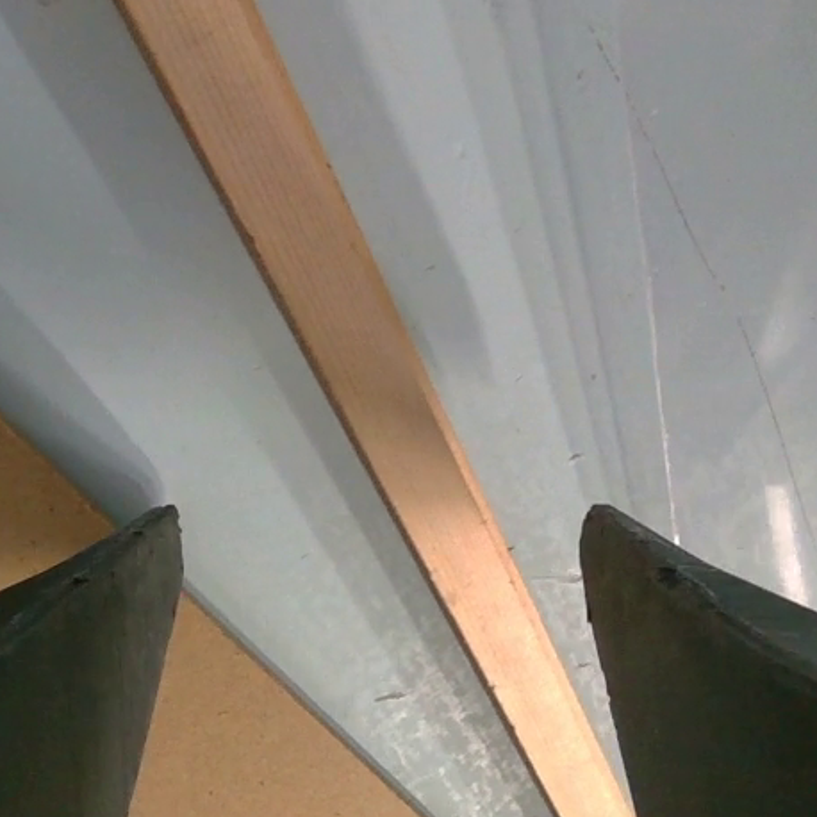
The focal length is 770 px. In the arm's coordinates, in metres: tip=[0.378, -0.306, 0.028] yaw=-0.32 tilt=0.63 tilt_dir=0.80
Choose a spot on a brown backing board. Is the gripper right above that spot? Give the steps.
Brown backing board: pixel (204, 38)
Going straight down, the gripper lands at: (353, 492)
Offset right in the picture ≈ -0.026 m
Offset up in the picture ≈ 0.086 m
Picture right, in the arm's axes = (cos(yaw), sin(yaw)) = (cos(-0.32), sin(-0.32)) = (0.949, -0.315)
Picture up, in the arm's axes = (-sin(yaw), cos(yaw)) = (0.315, 0.949)
Move = offset right × picture right + offset up × picture up = -0.026 × (0.949, -0.315) + 0.086 × (0.315, 0.949) = (0.002, 0.090) m
New position = tip + move = (0.378, -0.306) + (0.002, 0.090) = (0.380, -0.216) m
Length of the move = √(0.002² + 0.090²) = 0.090 m
Lined up (within 0.02 m)? 0.090 ≥ 0.02, so no
